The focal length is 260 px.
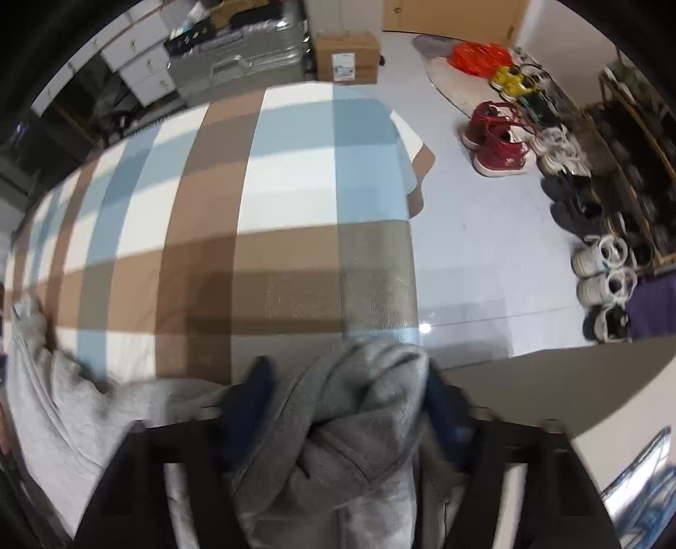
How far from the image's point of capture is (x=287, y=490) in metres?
0.080

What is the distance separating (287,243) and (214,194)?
0.253 feet

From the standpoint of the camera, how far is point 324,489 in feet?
0.259

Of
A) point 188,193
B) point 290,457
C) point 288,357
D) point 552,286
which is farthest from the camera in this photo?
point 552,286

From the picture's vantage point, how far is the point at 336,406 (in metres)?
0.101

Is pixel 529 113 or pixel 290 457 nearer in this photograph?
pixel 290 457

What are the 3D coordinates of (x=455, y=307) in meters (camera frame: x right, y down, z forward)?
(0.240, 0.034, 0.537)

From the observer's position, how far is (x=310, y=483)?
0.263 feet

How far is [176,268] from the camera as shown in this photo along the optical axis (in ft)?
0.510

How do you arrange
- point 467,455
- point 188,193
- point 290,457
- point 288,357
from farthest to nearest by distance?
point 188,193
point 288,357
point 290,457
point 467,455

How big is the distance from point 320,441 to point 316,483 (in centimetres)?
1.8

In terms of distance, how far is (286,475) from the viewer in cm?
8.0

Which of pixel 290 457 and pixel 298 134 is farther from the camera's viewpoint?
pixel 298 134

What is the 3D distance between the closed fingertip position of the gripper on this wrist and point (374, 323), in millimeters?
27

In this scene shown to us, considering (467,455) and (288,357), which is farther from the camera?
(288,357)

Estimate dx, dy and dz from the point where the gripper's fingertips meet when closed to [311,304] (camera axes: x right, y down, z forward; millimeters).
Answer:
(-20, -29, 16)

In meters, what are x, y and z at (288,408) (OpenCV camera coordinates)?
(-0.023, 0.046, 0.094)

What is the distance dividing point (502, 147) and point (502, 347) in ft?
1.621

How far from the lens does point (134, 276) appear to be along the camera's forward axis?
0.156 metres

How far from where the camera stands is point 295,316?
14.4 cm

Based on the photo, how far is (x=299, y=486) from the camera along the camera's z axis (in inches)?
3.15

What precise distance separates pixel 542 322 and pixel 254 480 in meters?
0.685

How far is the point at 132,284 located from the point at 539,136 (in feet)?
3.436

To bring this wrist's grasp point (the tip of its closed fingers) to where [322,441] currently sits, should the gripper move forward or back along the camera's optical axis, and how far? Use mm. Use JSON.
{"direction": "back", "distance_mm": 38}

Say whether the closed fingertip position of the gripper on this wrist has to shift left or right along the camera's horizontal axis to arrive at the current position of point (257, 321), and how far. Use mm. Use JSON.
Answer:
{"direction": "left", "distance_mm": 52}

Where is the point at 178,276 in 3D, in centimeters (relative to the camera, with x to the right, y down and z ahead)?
(-11.7, -1.0, 15.4)

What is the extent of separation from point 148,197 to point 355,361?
0.732 feet
